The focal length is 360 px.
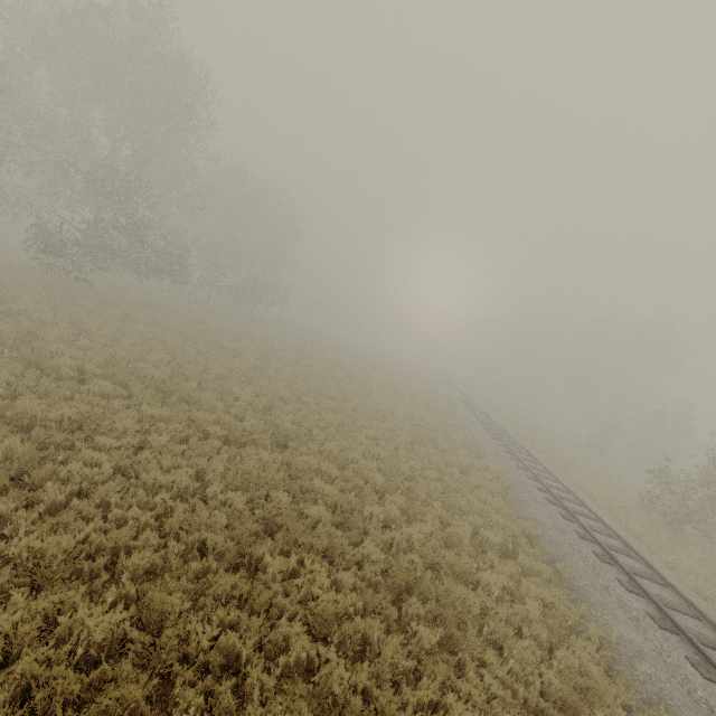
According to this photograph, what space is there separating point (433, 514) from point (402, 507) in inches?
37.9

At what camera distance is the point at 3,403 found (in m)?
8.34

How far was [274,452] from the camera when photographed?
1155cm

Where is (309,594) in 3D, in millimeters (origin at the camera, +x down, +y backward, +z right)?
(4100, -6203, -843)

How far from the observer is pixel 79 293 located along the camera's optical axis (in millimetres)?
21016

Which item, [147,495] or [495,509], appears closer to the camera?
[147,495]

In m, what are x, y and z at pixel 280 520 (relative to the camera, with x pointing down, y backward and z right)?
(3.39, -7.46, -1.62)

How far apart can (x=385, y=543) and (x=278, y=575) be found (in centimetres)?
305

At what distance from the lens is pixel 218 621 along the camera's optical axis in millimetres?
5160

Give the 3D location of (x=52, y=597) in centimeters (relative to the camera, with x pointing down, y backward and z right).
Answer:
(298, -444, -380)

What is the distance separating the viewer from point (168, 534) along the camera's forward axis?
6.75m

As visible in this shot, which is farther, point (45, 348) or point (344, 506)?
point (45, 348)

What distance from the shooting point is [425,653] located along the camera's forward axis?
622 cm

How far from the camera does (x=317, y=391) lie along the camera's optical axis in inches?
773

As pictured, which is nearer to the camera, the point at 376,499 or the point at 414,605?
the point at 414,605

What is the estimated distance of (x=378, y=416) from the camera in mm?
19641

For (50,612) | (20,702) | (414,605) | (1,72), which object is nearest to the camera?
(20,702)

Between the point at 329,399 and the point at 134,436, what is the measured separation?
10.5 metres

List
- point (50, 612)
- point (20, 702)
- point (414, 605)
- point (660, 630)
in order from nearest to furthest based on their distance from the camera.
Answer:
point (20, 702) < point (50, 612) < point (414, 605) < point (660, 630)
